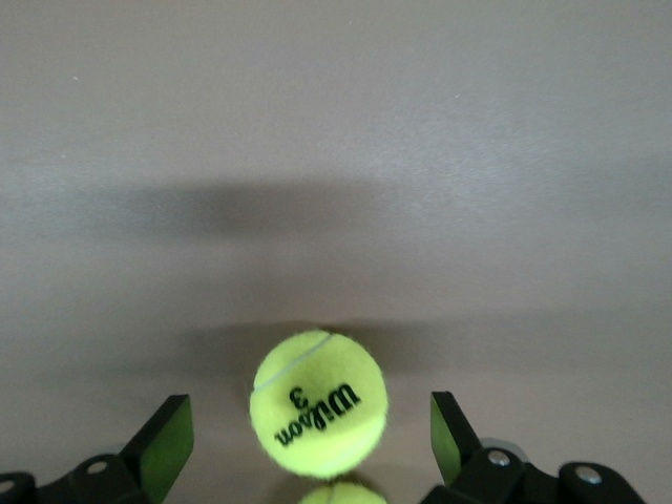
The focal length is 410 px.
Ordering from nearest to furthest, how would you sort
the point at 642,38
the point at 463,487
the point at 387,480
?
the point at 463,487 < the point at 642,38 < the point at 387,480

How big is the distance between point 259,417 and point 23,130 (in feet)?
0.658

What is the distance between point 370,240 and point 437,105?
3.15 inches

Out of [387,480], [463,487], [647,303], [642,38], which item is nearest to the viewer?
[463,487]

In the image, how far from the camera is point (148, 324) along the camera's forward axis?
237mm

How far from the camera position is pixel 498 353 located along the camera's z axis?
0.235 meters

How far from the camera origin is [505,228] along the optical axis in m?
0.223

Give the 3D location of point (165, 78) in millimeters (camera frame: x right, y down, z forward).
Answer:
(-92, -93, 214)

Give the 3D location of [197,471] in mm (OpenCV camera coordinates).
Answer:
(-88, 136, 251)

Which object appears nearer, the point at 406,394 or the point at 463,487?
the point at 463,487

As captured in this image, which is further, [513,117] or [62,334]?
[62,334]

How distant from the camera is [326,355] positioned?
0.654ft

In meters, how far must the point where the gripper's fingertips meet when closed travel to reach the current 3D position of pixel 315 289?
0.078

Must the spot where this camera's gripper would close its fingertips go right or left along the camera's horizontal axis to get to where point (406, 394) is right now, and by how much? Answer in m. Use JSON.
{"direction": "right", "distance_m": 0.051}

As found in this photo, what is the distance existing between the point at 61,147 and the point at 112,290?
8.4cm

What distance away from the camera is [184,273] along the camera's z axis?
0.760 feet

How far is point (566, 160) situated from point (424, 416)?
166 millimetres

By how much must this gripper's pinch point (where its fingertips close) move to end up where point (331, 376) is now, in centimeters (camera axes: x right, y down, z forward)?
(0.7, -0.2, 2.8)

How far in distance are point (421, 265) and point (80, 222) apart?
0.194m

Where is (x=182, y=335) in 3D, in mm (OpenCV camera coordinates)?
(-92, 48, 238)

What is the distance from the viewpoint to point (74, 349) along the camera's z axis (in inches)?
9.47

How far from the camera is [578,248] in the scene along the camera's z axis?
224 mm

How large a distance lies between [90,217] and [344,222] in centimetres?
14.3

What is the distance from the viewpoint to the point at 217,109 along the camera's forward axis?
0.710 ft

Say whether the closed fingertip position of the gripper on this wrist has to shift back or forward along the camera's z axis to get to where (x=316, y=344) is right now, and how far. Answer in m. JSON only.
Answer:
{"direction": "forward", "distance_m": 0.042}

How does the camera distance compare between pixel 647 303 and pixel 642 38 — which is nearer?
pixel 642 38

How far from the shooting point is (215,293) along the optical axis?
233mm
